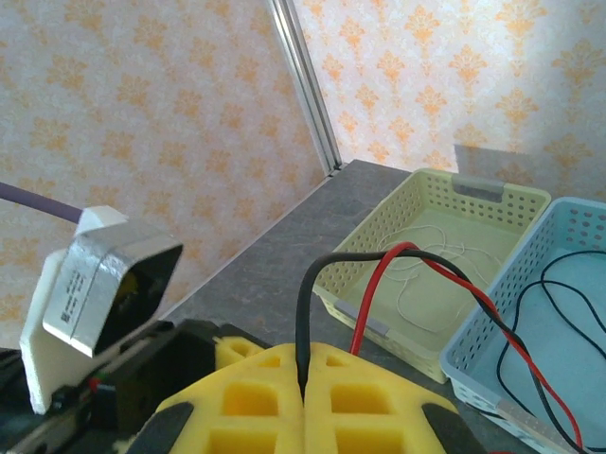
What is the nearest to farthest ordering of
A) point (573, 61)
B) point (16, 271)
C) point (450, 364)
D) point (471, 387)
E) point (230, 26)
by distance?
point (471, 387), point (450, 364), point (573, 61), point (16, 271), point (230, 26)

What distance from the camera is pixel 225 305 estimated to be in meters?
0.647

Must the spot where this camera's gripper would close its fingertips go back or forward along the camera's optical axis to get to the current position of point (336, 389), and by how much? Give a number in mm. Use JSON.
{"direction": "back", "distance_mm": 22}

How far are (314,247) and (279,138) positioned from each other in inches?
11.04

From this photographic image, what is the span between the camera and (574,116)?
0.485 metres

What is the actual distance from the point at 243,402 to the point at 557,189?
0.638m

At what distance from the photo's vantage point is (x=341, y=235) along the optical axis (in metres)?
0.691

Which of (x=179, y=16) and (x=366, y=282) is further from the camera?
(x=179, y=16)

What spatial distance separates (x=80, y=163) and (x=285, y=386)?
0.639 m

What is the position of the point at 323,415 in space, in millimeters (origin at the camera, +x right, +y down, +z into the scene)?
(3, 32, 61)

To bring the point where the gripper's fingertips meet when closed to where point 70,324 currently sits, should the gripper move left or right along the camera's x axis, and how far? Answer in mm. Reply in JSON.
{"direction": "left", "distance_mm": 88}

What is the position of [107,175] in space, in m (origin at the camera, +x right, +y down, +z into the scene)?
(-0.334, -0.081, 0.616)

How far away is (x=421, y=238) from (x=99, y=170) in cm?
54.3

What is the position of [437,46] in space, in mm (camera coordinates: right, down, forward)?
(201, -271, 562)

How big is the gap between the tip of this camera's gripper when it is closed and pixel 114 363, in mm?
119

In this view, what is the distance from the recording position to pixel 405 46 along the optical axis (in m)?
0.600

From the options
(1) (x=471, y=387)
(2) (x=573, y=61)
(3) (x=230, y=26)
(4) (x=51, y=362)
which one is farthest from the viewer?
(3) (x=230, y=26)

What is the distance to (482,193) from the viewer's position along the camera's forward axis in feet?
1.834

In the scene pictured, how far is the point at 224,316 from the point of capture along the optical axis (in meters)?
0.630

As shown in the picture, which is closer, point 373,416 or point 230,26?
point 373,416

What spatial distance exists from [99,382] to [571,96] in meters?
0.583

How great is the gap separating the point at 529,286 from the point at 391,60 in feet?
1.386

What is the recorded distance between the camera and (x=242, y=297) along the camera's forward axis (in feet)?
2.130

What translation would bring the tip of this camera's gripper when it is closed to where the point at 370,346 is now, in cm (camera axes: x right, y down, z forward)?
(8.6, 13.0, 40.4)

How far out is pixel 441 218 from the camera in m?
0.630

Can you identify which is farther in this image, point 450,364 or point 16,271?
point 16,271

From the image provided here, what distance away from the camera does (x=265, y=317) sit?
598 mm
